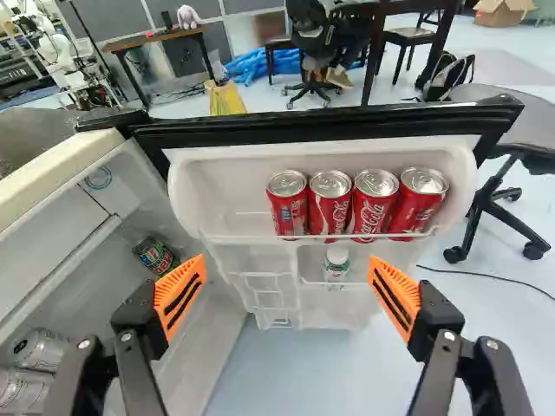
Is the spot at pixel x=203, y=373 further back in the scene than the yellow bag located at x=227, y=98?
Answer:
No
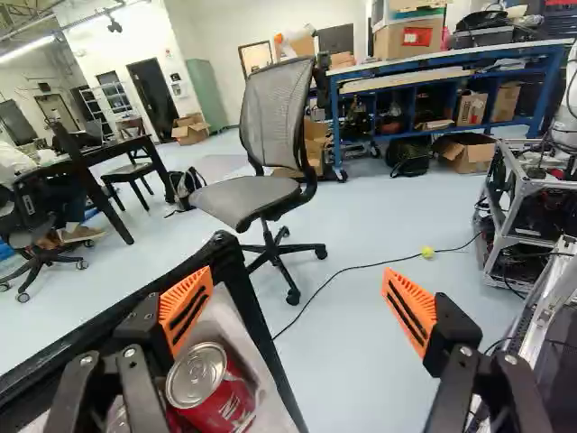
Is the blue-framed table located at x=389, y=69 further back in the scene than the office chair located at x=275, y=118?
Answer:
Yes
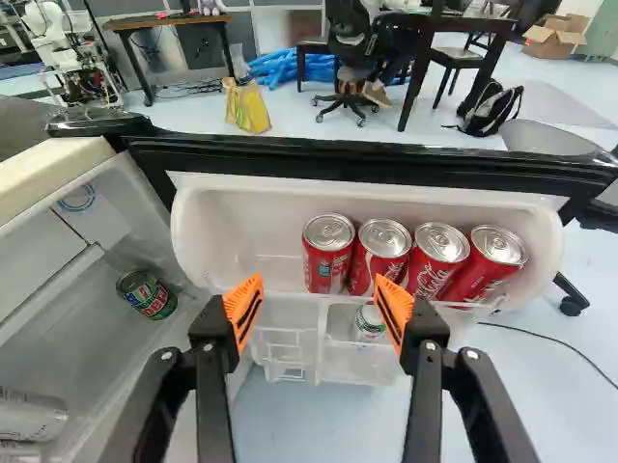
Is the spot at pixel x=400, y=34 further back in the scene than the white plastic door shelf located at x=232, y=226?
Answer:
Yes
